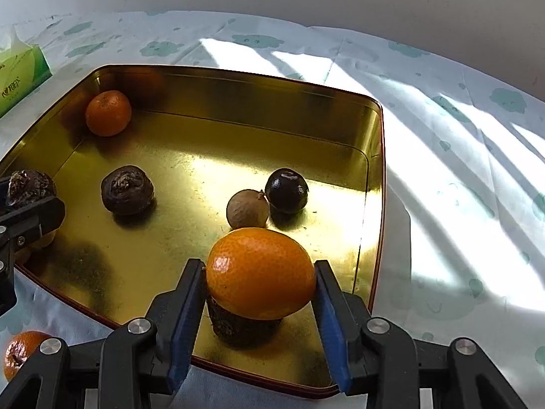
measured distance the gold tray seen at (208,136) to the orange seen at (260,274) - 6 in.
